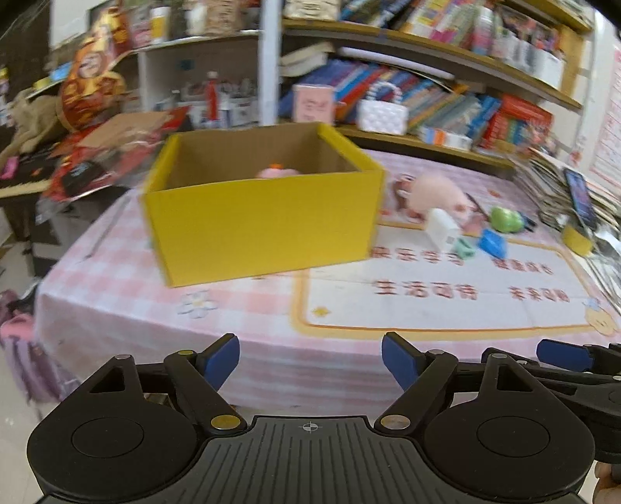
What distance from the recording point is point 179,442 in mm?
50

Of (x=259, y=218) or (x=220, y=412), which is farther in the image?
(x=259, y=218)

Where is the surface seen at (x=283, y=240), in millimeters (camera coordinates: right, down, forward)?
(-29, -27, 297)

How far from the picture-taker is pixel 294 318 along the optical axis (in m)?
0.28

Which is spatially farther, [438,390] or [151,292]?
[151,292]

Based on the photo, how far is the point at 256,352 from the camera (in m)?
0.26

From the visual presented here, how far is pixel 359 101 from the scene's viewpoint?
0.67m

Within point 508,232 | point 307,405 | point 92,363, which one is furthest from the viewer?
point 508,232

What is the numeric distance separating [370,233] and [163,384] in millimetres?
281

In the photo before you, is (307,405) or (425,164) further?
(425,164)

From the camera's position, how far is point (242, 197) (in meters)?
0.25

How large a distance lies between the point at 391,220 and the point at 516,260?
22.2 cm

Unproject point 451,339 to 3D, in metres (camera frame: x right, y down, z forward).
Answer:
(0.145, 0.075, 0.269)

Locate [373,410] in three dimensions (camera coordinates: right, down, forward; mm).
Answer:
(69, 161, 292)

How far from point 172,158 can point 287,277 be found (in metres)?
0.23

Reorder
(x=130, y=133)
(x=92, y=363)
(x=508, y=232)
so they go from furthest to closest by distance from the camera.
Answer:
(x=130, y=133) > (x=508, y=232) > (x=92, y=363)

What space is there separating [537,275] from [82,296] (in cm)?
64.5

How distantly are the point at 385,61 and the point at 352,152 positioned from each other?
0.49 metres

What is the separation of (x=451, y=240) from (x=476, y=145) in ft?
1.90

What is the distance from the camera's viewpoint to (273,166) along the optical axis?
41.9 cm

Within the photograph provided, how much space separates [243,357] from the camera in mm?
266

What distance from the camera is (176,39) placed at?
0.57 meters

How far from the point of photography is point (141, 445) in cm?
4.6
